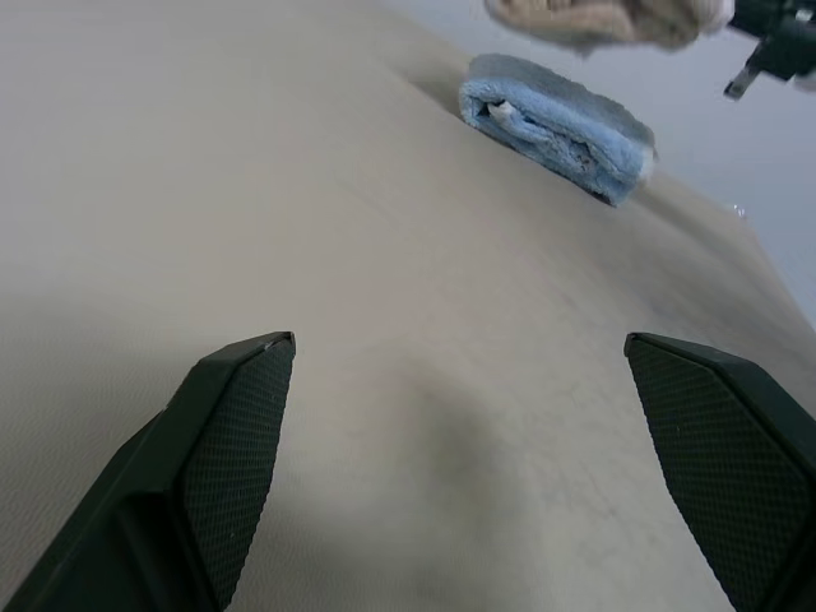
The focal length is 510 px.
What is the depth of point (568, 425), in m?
0.159
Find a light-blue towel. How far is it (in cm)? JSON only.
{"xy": [568, 128], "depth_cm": 37.1}
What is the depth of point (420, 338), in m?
0.161
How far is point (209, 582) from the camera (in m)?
0.066
